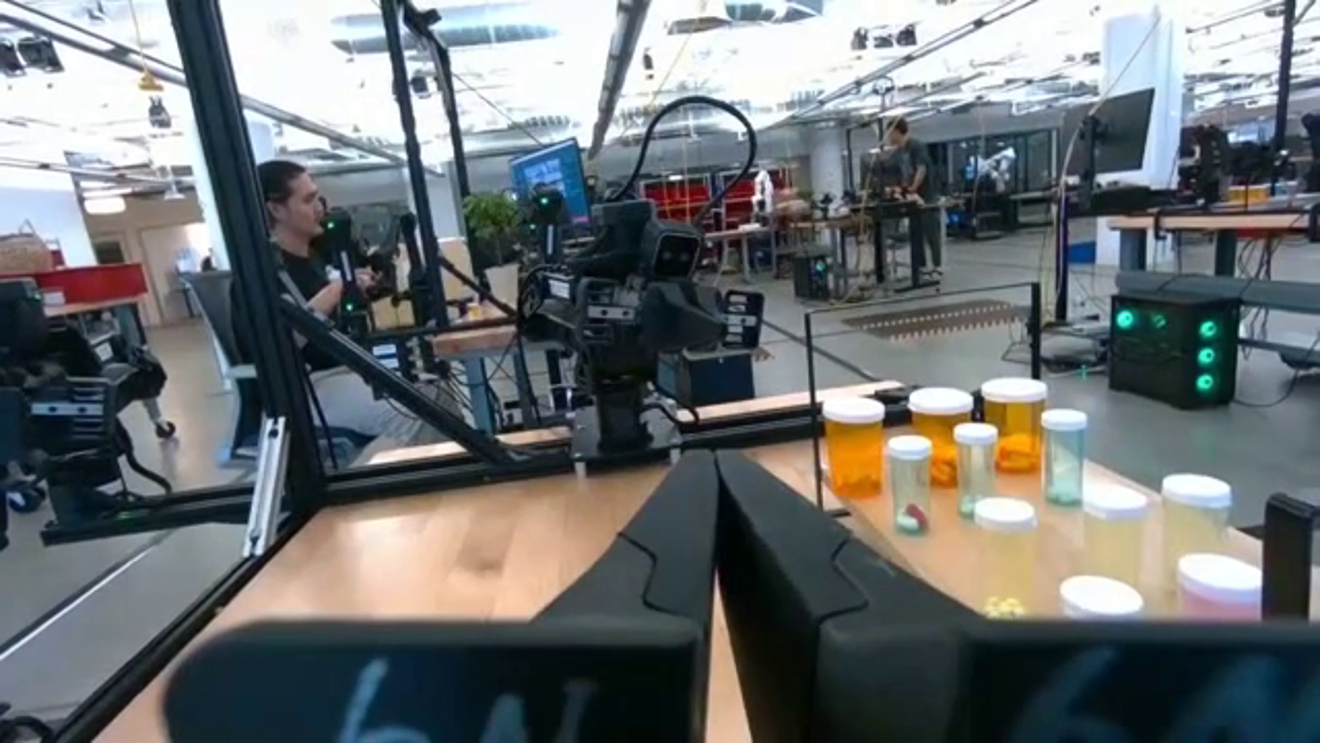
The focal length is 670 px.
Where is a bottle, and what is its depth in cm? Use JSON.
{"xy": [1061, 422], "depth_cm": 45.4}
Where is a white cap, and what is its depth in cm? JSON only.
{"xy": [1098, 597], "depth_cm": 32.8}
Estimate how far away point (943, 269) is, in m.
4.77
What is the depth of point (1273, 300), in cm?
277.7
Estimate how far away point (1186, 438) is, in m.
2.69
